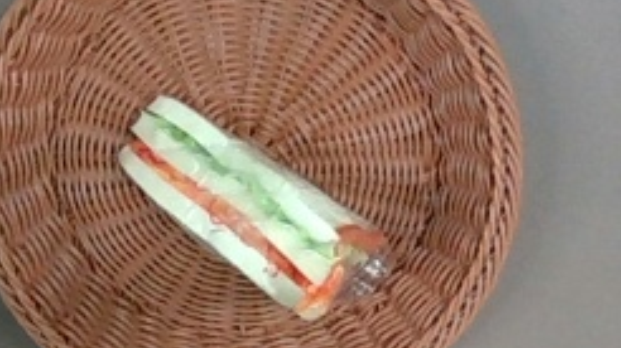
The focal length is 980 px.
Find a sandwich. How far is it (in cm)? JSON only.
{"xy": [251, 205], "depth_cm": 47.9}
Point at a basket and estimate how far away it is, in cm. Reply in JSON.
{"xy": [74, 6], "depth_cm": 51.3}
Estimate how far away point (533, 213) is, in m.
0.58
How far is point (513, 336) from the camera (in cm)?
59.6
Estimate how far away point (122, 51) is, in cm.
54.0
